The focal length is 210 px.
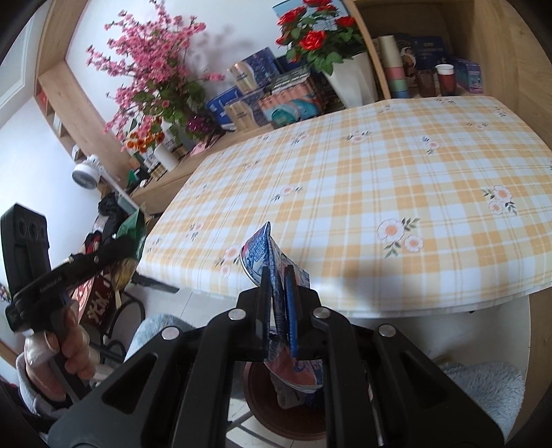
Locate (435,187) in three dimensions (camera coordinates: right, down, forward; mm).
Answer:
(247, -51, 259)

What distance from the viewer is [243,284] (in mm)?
326

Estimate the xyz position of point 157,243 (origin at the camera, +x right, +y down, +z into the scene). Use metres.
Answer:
(-0.358, 0.067, 0.567)

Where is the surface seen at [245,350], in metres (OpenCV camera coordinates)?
(-0.011, 0.046, 0.065)

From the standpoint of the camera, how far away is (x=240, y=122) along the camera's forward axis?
0.942 metres

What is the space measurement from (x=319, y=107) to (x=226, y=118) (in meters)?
0.620

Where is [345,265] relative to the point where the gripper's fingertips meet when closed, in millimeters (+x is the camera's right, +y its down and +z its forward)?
(87, 21, 131)

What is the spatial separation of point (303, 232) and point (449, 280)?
0.227 m

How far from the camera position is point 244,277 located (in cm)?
32.7

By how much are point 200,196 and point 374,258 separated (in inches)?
20.85

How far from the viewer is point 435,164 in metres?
0.285

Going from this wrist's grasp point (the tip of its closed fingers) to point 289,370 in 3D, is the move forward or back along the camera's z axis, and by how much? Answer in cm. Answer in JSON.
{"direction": "back", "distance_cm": 4.2}

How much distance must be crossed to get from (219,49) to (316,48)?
2.351 ft

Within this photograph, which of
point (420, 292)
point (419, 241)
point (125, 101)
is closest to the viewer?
point (420, 292)

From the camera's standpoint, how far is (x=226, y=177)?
621 mm

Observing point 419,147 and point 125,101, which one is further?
point 125,101

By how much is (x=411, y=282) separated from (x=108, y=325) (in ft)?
6.993

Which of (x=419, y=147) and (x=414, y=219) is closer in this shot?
(x=414, y=219)

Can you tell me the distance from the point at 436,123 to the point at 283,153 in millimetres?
408

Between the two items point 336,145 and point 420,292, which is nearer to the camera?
point 420,292

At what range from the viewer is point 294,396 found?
0.356 m

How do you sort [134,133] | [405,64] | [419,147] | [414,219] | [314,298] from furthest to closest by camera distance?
[134,133] > [405,64] > [419,147] > [414,219] > [314,298]

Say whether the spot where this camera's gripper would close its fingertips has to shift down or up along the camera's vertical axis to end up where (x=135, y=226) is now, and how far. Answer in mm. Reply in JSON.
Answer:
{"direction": "up", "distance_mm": 32}

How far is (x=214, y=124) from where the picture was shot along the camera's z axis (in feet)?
3.647

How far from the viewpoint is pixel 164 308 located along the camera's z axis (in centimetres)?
110.3

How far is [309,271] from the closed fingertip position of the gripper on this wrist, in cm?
16.0

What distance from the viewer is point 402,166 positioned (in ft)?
1.055
